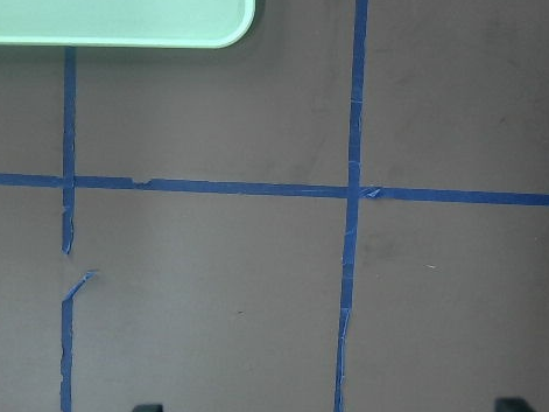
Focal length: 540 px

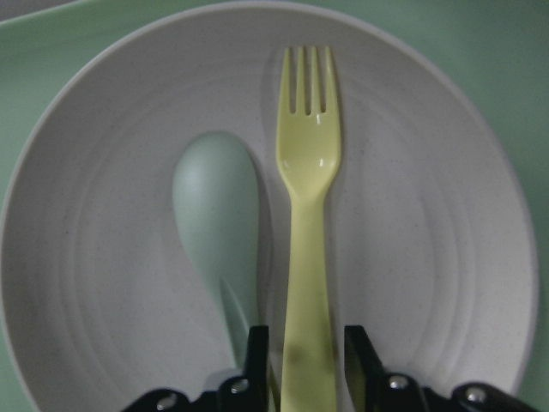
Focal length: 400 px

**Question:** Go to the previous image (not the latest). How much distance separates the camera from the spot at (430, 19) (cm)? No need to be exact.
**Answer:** Estimated at 45 centimetres.

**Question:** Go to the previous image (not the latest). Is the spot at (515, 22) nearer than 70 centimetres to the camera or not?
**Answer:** Yes.

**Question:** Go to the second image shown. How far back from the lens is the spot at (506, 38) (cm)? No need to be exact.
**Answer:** I'd estimate 15 centimetres.

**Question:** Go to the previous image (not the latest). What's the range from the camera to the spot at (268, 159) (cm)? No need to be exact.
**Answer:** About 46 centimetres.

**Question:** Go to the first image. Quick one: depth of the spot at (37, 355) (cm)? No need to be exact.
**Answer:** I'd say 48 centimetres.

